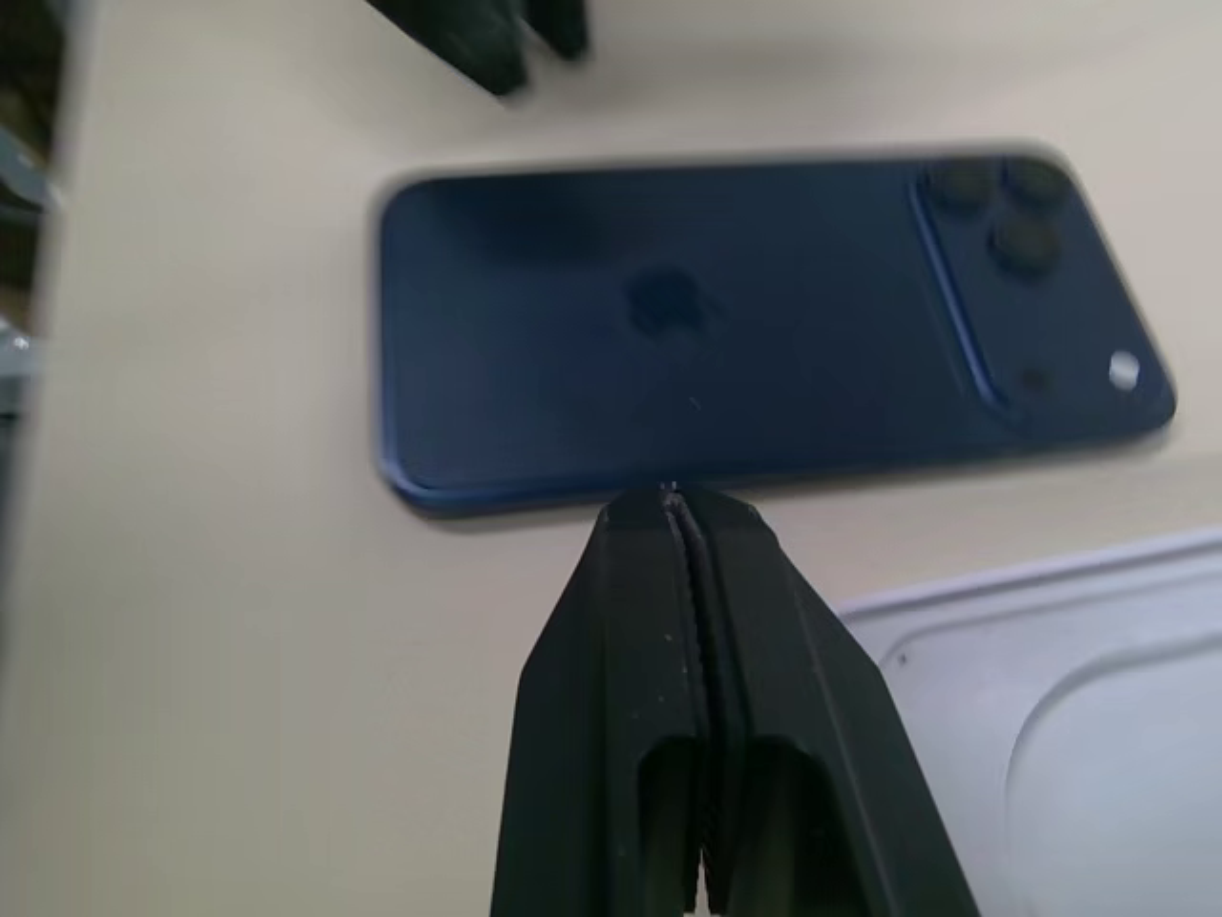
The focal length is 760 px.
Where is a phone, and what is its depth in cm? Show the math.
Position in the image: (608, 329)
Opposite edges: (381, 347), (1136, 312)
Size in pixels = sqrt((1136 - 381)**2 + (347 - 312)**2) = 756 px
Physical size ~ 15.7 cm
Distance from the camera = focal length * physical size / size in pixels = 760 * 15.7 / 756 = 15.8 cm
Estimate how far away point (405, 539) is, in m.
0.134
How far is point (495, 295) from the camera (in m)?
0.149
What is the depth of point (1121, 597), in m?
0.135
